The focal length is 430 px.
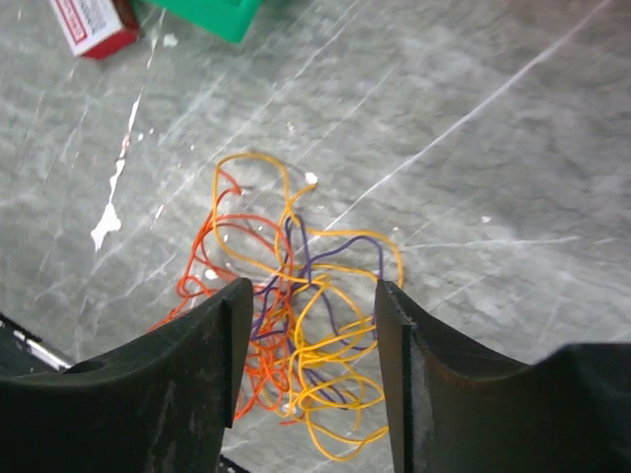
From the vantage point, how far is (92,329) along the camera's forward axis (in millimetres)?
328

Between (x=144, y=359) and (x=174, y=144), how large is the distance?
0.208 metres

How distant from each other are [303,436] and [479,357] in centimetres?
25.6

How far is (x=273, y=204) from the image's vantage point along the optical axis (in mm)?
255

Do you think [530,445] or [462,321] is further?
[462,321]

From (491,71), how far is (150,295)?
254mm

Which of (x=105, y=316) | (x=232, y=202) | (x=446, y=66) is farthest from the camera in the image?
(x=105, y=316)

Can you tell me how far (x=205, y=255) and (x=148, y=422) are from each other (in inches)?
8.60

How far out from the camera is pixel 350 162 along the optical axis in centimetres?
23.5

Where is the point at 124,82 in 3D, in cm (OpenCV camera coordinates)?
(-11.5, -9.3, 26.0)

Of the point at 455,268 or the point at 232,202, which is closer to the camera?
the point at 455,268

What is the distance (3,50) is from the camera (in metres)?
0.278

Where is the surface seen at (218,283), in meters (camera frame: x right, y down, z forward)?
(-0.063, 0.031, 0.282)

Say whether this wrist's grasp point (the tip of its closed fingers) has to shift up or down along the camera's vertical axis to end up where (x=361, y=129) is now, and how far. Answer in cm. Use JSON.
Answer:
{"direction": "up", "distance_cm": 7.5}

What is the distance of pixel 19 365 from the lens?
0.361 m

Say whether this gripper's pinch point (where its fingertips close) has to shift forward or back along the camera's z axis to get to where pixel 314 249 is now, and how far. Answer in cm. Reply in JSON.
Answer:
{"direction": "forward", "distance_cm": 10.6}

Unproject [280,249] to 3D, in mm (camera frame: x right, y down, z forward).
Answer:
(-21, 8, 262)

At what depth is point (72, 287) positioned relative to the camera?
32.1 cm

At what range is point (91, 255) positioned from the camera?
0.307m

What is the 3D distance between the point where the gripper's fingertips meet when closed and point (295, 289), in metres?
0.119

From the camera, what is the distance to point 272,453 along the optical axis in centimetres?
31.2

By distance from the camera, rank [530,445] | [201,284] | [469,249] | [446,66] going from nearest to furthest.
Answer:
[530,445] → [446,66] → [469,249] → [201,284]

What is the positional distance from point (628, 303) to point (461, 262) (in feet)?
0.283

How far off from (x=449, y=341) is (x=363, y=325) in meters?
0.178

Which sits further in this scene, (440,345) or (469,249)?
(469,249)

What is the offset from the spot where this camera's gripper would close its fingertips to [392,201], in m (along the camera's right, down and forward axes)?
(0.043, -0.037, 0.085)

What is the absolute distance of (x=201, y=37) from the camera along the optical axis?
0.239m
